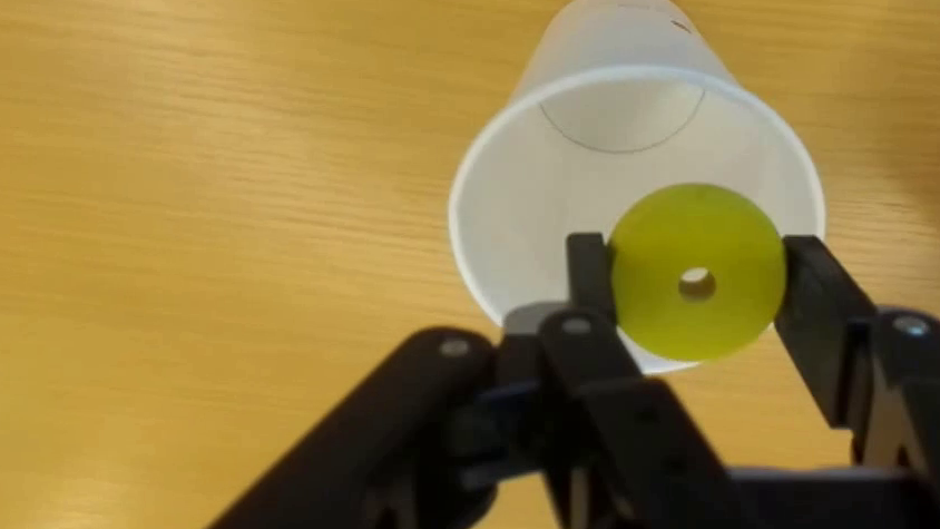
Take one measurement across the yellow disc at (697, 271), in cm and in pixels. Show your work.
True size ≈ 3.7 cm
Opposite edges: (697, 184), (697, 361)
Apparent size = 361 − 184 = 177 px
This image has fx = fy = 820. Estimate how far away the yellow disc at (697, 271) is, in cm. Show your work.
Depth = focal length × true size / apparent size = 820 × 3.7 / 177 = 17.1 cm
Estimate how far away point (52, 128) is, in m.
0.31
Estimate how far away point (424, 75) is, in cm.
29.3
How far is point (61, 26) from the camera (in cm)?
28.9
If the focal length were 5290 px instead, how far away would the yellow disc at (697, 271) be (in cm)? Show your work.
Depth = focal length × true size / apparent size = 5290 × 3.7 / 177 = 110.6 cm
